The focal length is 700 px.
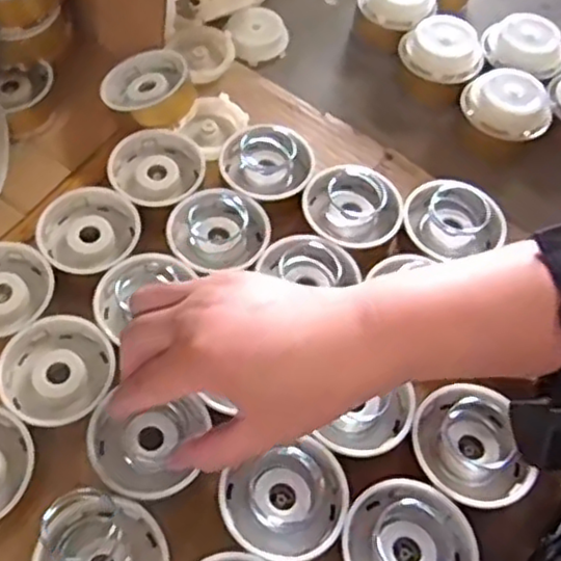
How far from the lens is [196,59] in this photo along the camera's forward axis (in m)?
0.558

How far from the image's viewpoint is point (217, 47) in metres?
0.568

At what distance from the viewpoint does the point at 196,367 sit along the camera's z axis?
321 mm

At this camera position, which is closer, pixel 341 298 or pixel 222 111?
pixel 341 298

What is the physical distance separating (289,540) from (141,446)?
0.093 m

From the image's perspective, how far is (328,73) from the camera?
580mm

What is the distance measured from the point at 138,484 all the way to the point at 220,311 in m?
0.122

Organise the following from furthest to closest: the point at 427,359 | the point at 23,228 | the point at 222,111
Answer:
the point at 222,111 > the point at 23,228 > the point at 427,359

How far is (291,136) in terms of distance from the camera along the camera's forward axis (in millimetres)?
489

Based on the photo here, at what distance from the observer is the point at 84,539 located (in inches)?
14.24

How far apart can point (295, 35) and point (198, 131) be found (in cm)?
14.7

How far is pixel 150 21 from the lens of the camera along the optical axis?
0.503 m

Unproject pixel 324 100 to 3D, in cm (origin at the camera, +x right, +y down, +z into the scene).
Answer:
(3.6, -14.7, 56.8)

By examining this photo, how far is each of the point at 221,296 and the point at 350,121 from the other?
272mm

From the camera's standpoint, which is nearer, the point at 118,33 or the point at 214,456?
the point at 214,456

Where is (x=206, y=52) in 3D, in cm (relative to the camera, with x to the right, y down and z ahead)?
(-6.0, -18.6, 55.8)

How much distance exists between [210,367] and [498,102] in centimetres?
31.3

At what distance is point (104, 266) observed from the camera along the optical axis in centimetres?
44.3

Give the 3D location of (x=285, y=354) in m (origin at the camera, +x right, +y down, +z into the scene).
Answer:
(0.002, 0.033, 0.323)

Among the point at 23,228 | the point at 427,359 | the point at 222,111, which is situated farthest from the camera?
the point at 222,111

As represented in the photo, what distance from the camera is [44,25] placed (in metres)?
0.490

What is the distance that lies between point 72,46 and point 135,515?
0.364 m

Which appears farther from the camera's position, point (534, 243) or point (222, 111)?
point (222, 111)
